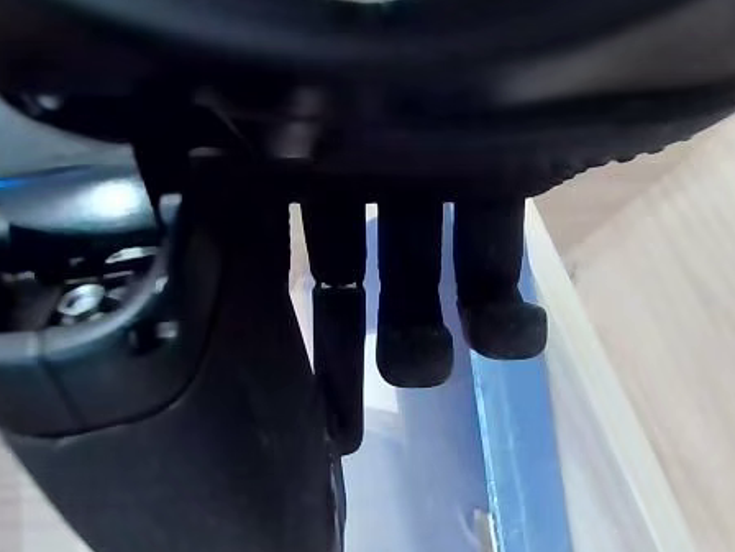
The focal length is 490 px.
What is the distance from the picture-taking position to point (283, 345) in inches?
2.59

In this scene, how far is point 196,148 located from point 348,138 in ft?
0.054

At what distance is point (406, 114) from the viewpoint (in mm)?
50

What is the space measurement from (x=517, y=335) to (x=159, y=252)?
4.03 inches

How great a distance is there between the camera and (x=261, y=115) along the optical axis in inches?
1.96

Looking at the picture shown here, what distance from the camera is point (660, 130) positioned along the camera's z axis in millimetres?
59

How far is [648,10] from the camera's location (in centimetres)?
4.3

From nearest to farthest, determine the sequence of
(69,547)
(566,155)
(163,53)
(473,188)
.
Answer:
(163,53) → (566,155) → (473,188) → (69,547)

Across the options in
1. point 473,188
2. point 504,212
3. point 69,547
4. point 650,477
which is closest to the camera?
point 473,188

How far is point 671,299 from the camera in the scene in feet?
1.665

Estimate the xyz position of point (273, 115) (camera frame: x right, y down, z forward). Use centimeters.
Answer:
(-0.9, -1.5, 5.0)

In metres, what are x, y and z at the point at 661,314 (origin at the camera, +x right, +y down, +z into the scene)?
(0.293, 0.041, 0.513)

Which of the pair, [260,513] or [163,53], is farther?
[260,513]

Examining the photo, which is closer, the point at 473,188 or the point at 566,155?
the point at 566,155

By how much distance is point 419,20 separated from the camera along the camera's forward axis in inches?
1.62

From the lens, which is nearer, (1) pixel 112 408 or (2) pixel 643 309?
(1) pixel 112 408

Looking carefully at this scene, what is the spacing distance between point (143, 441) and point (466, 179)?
0.057 meters

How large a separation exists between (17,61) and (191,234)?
0.020 m

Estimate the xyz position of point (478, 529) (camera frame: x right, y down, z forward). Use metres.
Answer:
(0.047, 0.108, 0.204)

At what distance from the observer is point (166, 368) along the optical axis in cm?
4.6

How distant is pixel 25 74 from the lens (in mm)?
42
